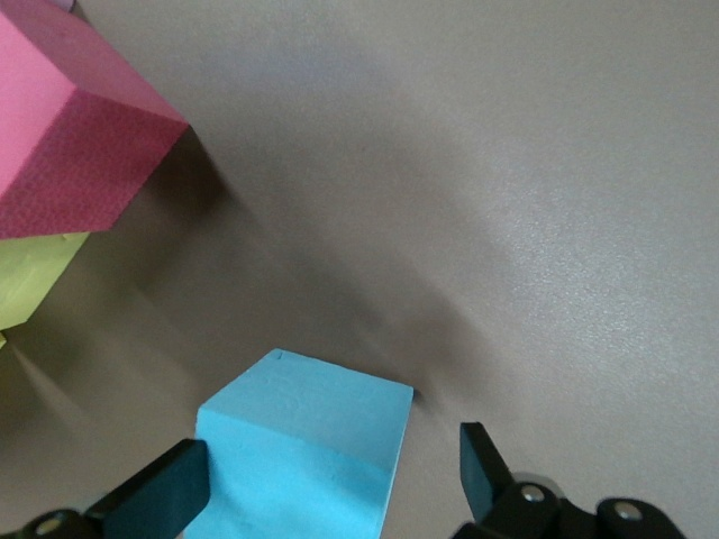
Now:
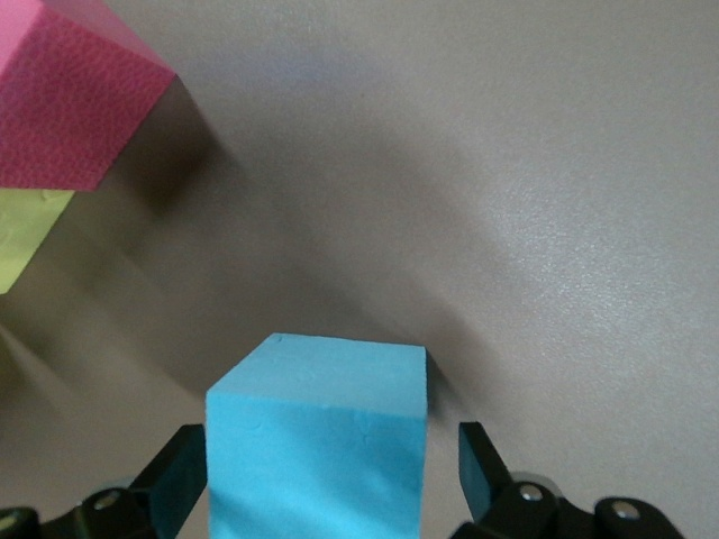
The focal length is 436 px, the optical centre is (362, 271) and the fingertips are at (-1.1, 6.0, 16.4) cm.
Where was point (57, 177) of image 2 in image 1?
[77, 222]
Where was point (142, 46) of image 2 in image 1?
[159, 102]
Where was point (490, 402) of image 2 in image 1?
[487, 395]
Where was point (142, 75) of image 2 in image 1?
[158, 130]
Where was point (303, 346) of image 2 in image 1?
[299, 368]
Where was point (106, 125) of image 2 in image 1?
[123, 174]
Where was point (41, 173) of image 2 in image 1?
[63, 220]
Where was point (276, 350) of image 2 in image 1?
[273, 369]
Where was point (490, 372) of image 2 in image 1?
[487, 367]
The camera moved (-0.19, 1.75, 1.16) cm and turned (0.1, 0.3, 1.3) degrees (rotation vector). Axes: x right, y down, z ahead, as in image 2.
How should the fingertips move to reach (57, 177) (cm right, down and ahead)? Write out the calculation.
Match in image 1: (77, 222)
Lens distortion: small
With the camera's turn undone = (77, 222) rotated by (-0.1, -0.3, -1.3) degrees = (73, 229)
Disparity in y = 229 - 177 = 52 px
Pixels from centre = 229 - 271 = -42 px
Depth = (focal length * move down - pixels from centre * move ahead) / disparity = (436 * 1.75 - (-42) * 1.16) / 52 = (763 - (-48.72)) / 52 = 811.72 / 52 = 15.6 cm
Right of the camera = (x - centre x) * depth / focal length = (57 - 362) * 15.6 / 436 = -10.9 cm
Down from the camera = (y - centre y) * depth / focal length = (177 - 271) * 15.6 / 436 = -3.4 cm
Offset = (right, down, depth) - fingertips = (-10.9, -3.4, 15.6) - (-1.1, 6.0, 16.4) = (-9.8, -9.4, -0.8) cm
Between the fingers? no
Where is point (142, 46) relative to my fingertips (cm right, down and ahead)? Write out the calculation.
Match in image 1: (159, 102)
Lens distortion: small
With the camera's turn undone = (159, 102) rotated by (-0.1, -0.3, -1.3) degrees = (153, 107)
Disparity in y = 107 - 46 = 61 px
Pixels from centre = 107 - 271 = -164 px
Depth = (focal length * move down - pixels from centre * move ahead) / disparity = (436 * 1.75 - (-164) * 1.16) / 61 = (763 - (-190.24)) / 61 = 953.24 / 61 = 15.6 cm
Right of the camera = (x - centre x) * depth / focal length = (142 - 362) * 15.6 / 436 = -7.9 cm
Down from the camera = (y - centre y) * depth / focal length = (46 - 271) * 15.6 / 436 = -8.1 cm
Offset = (right, down, depth) - fingertips = (-7.9, -8.1, 15.6) - (-1.1, 6.0, 16.4) = (-6.8, -14.1, -0.8) cm
Between the fingers? no
